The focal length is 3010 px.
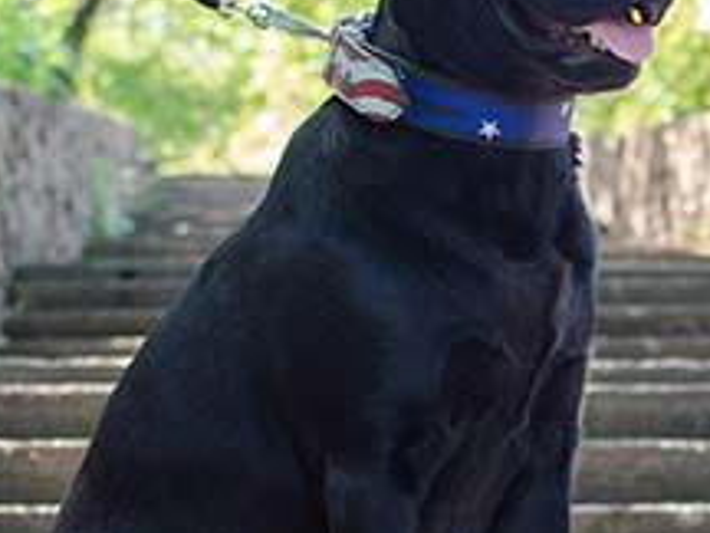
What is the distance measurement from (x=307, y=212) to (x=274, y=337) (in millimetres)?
193

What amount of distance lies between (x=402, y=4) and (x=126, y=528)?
0.89m

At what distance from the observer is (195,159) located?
5274cm

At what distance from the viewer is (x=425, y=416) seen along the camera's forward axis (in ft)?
14.1

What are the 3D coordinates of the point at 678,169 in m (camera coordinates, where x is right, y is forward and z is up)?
(2.01, 18.62, 0.60)

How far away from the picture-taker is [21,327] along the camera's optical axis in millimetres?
12737

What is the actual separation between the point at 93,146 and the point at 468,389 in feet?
42.4

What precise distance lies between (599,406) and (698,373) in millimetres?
851

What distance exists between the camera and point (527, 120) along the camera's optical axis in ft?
14.4

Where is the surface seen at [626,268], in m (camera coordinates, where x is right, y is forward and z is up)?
(1.30, 14.43, -0.01)

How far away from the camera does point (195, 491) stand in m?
4.46

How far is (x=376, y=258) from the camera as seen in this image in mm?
4364

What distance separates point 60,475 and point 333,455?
487cm

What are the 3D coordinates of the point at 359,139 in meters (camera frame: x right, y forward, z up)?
(0.01, 4.44, 0.19)

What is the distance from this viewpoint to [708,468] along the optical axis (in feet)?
30.2

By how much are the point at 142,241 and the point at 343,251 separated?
11.6 m

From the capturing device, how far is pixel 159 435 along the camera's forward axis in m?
4.49

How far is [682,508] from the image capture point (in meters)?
8.77
